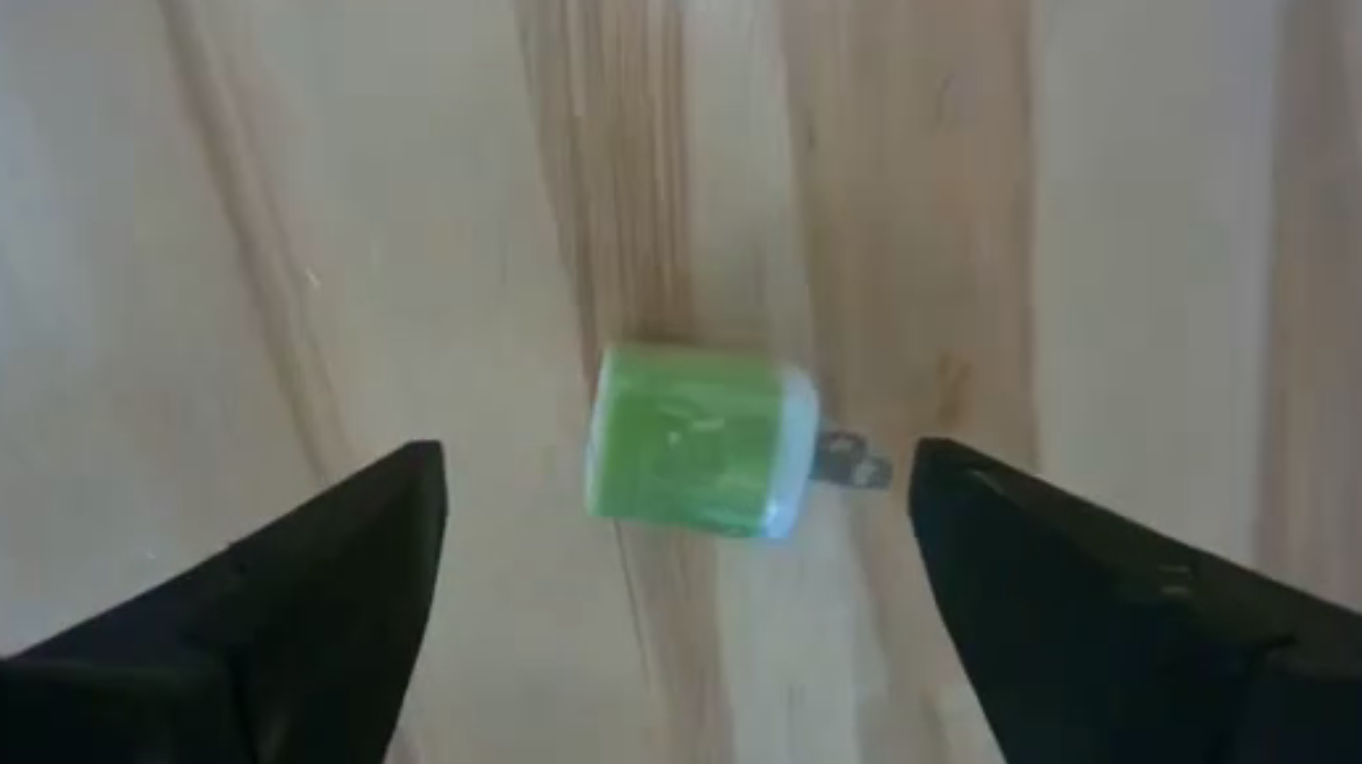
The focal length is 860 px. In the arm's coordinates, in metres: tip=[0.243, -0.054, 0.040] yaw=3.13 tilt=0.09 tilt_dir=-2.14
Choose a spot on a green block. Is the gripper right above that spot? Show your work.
Green block: pixel (699, 446)
Where the gripper would land: (655, 378)
Offset right in the image: about 0.007 m
Offset up in the image: about -0.012 m
Image right, in the arm's axes = (cos(yaw), sin(yaw)) = (cos(3.13), sin(3.13)) = (-1.000, 0.012)
Image up, in the arm's axes = (-sin(yaw), cos(yaw)) = (-0.012, -1.000)
Move = offset right * image right + offset up * image up = 0.007 * (-1.000, 0.012) + (-0.012) * (-0.012, -1.000) = (-0.007, 0.012) m
Target = tip + move = (0.243, -0.054) + (-0.007, 0.012) = (0.236, -0.042) m
Distance to move = sqrt((-0.007)^2 + 0.012^2) = 0.014 m
Lined up (within 0.02 m)? 0.014 < 0.02, so yes
